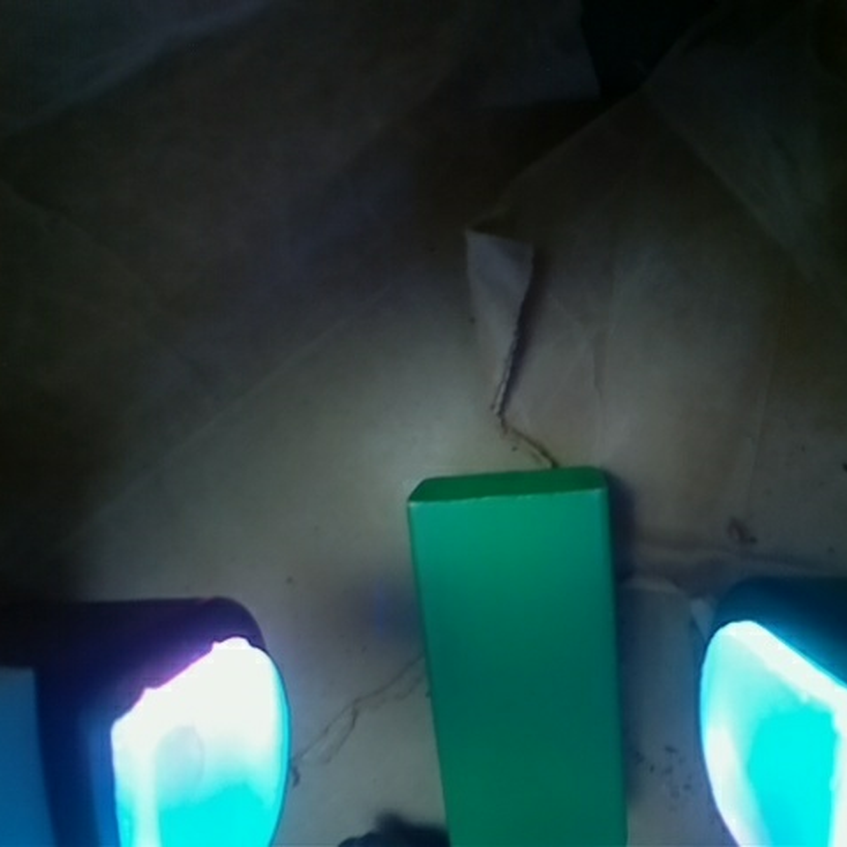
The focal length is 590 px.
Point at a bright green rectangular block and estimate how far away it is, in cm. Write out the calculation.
Pixel: (514, 569)
Edges: (429, 668), (614, 656)
Span in pixels = √((614 - 429)² + (668 - 656)²) = 185 px
True span ≈ 2.8 cm
Distance = focal length · true span / span in pixels = 590 · 2.8 / 185 = 8.9 cm
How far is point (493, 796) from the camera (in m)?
0.091
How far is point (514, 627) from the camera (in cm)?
8.8
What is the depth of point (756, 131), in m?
0.100
